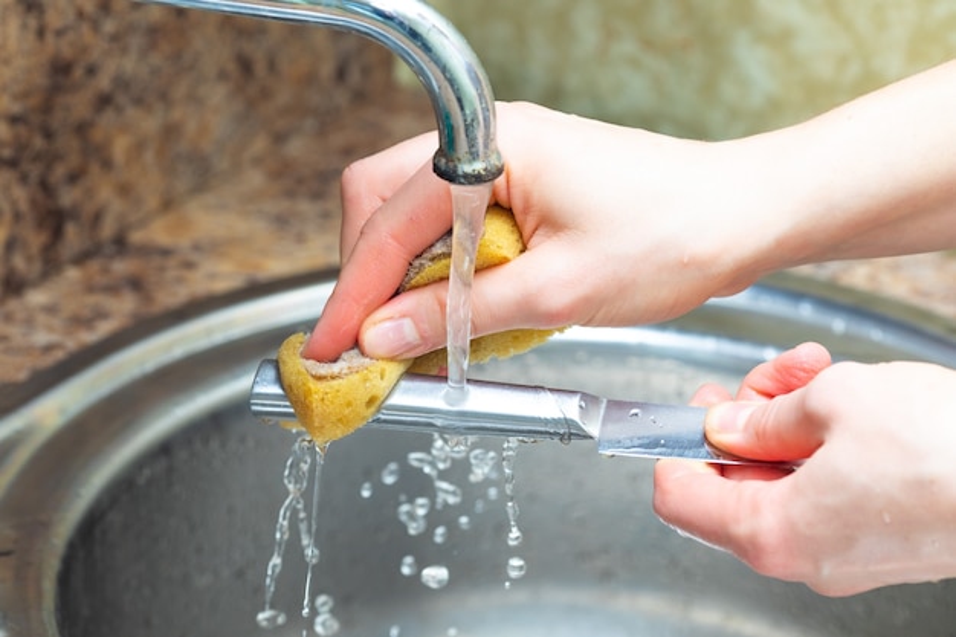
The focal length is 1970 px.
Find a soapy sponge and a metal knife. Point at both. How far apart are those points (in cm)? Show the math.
Soapy sponge: pixel (373, 378), depth ~ 71.1 cm
Metal knife: pixel (519, 414), depth ~ 71.2 cm
Gap across the image ~ 5.4 cm
Depth gap = 71.2 - 71.1 = 0.1 cm
Total distance = sqrt(gap across the image**2 + depth gap**2) = sqrt(5.4**2 + 0.1**2) = 5.4 cm
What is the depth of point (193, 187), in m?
1.039
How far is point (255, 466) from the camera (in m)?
0.868
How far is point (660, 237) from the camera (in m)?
0.710
